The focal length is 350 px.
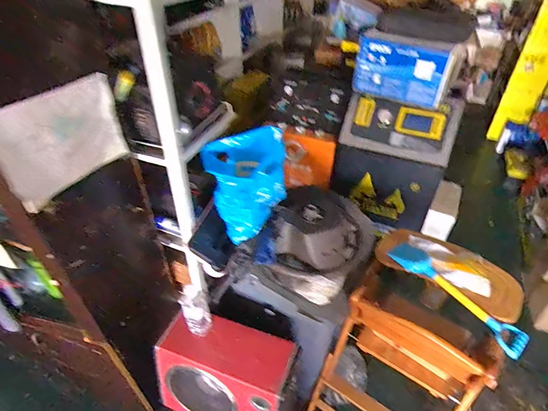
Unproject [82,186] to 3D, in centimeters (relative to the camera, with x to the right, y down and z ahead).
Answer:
(-49.1, -5.0, 89.9)

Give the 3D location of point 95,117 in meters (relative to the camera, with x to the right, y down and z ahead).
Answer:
(-0.434, -0.214, 0.853)

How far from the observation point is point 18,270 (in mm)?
1002

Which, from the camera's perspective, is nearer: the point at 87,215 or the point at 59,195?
the point at 59,195

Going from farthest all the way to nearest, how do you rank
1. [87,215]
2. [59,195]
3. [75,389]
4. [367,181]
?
[367,181], [75,389], [87,215], [59,195]

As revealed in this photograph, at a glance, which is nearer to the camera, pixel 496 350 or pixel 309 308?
pixel 496 350

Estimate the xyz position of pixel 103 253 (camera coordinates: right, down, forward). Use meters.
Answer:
(-0.550, 0.156, 1.131)

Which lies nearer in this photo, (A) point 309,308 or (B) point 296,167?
(A) point 309,308

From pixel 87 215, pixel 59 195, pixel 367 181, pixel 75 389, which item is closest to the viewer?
pixel 59 195

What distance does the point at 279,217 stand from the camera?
1.13 metres

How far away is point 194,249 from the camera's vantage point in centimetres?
105.5

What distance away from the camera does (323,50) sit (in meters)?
2.41

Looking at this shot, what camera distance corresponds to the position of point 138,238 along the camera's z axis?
117.3 cm

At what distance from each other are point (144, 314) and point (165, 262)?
251mm

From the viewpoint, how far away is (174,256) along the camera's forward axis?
1276mm

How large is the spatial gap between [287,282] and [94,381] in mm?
1068

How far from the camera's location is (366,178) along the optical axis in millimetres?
1932

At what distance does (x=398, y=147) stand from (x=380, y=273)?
78.6 cm

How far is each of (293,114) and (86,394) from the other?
5.629 feet

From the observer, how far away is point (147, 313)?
135.9 centimetres

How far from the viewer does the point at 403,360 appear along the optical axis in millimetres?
1220

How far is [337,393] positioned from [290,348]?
516 mm

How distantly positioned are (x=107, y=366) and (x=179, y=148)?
44.10 inches
